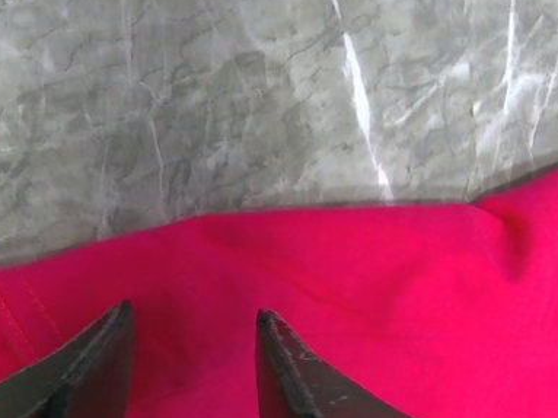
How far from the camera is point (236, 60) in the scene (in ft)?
0.554

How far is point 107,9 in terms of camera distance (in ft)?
0.498

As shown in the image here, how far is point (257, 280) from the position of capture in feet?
0.577

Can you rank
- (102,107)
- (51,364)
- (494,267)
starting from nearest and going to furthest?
(51,364) → (102,107) → (494,267)

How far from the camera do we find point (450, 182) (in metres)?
0.208

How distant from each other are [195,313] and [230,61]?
0.246ft

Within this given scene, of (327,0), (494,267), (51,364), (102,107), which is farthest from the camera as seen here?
(494,267)

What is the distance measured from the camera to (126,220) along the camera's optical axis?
0.162 meters

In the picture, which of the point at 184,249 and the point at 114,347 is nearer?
the point at 114,347

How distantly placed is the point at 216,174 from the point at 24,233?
5.8 centimetres

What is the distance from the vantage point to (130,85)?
0.516 ft

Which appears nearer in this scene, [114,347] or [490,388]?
[114,347]

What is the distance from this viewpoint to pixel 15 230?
0.150 m

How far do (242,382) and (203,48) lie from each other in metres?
0.103

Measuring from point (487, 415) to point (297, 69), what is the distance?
5.73 inches

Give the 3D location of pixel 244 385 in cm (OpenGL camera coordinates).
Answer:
(-1.1, -5.7, -18.1)

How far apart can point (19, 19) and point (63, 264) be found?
0.214 ft

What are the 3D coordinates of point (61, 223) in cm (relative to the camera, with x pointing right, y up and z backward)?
(-6.1, -0.4, -15.5)

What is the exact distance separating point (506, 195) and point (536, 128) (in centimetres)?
3.0

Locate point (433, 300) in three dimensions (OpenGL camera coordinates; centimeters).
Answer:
(5.2, -3.2, -19.9)

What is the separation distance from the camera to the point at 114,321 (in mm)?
125

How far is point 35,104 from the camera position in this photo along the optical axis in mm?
148

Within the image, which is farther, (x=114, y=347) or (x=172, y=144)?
(x=172, y=144)
